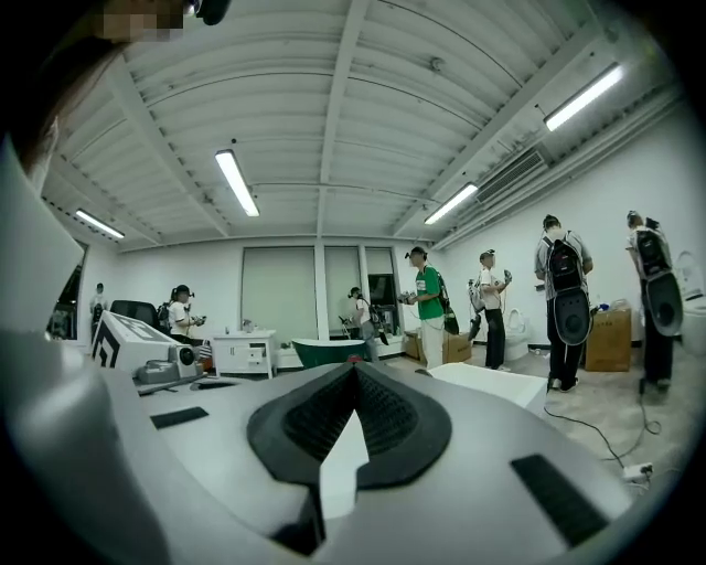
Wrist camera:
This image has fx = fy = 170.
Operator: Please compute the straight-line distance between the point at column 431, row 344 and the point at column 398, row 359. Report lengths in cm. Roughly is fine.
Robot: about 176 cm
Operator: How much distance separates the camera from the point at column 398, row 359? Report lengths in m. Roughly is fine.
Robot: about 3.31 m
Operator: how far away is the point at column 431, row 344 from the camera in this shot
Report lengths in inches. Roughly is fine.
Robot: about 71 in
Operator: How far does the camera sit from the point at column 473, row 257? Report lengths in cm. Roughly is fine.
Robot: about 343 cm
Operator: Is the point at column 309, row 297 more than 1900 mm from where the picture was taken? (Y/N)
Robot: Y
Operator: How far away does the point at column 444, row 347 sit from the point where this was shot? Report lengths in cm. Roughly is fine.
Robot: about 244 cm
